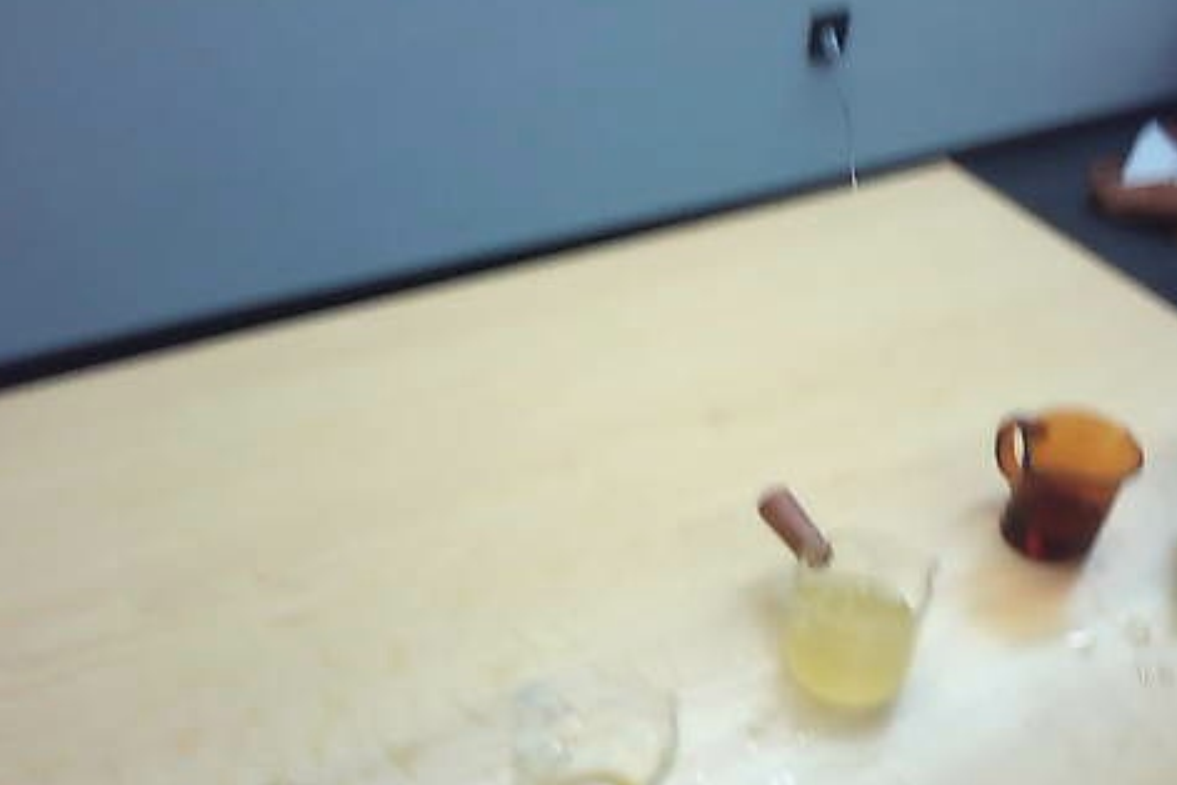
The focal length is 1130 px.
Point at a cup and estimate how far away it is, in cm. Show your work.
Location: (1065, 461)
Edge pixels: (1065, 408), (1076, 557)
Size in the image = sqrt((1076 - 1065)^2 + (557 - 408)^2) = 149 px
Physical size: about 7.7 cm
Depth = focal length * physical size / size in the image = 1130 * 7.7 / 149 = 58.4 cm
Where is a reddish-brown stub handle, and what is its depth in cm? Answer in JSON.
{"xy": [783, 511], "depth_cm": 53.3}
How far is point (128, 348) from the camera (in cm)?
176.7
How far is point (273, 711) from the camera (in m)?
0.484
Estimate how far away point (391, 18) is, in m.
1.677
